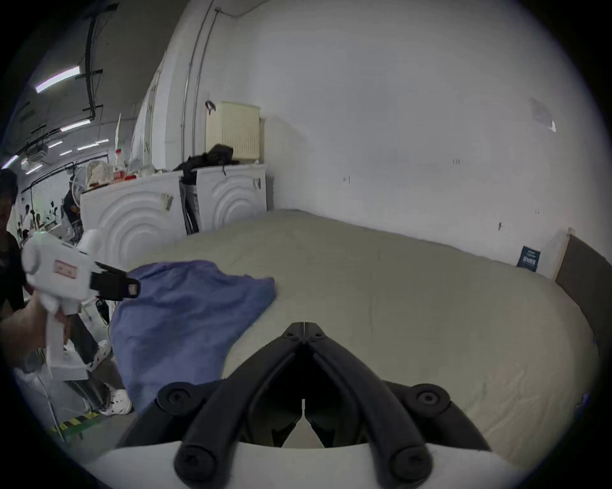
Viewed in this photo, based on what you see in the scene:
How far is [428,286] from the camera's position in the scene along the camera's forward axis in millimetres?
448

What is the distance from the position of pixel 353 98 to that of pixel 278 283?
3.672ft

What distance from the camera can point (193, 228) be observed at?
0.93 meters

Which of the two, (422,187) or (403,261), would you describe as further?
(422,187)

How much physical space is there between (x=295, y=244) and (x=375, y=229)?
58.0cm

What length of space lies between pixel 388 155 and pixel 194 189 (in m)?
1.09

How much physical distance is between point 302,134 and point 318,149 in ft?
0.60

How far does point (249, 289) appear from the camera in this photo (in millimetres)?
416

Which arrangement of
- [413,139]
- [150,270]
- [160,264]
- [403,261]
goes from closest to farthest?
[150,270]
[160,264]
[403,261]
[413,139]

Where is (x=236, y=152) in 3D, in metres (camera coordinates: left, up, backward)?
(0.491, 0.651, -1.108)

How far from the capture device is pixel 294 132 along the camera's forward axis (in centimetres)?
114.8

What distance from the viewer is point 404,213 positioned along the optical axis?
3.008 ft

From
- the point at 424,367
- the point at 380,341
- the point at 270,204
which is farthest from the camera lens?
the point at 270,204

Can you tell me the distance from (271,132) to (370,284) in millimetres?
1356

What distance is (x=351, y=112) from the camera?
884 mm

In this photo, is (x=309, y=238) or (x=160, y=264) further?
(x=309, y=238)

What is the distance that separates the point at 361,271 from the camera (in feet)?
1.74

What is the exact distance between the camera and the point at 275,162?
1327 millimetres

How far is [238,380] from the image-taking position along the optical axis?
2.07 inches

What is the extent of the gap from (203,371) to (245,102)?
6.268ft

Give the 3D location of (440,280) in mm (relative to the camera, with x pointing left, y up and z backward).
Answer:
(-430, -115, -473)

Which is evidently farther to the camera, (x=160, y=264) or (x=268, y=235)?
(x=268, y=235)

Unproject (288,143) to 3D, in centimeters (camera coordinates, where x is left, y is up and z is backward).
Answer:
(13.2, 75.0, -120.6)
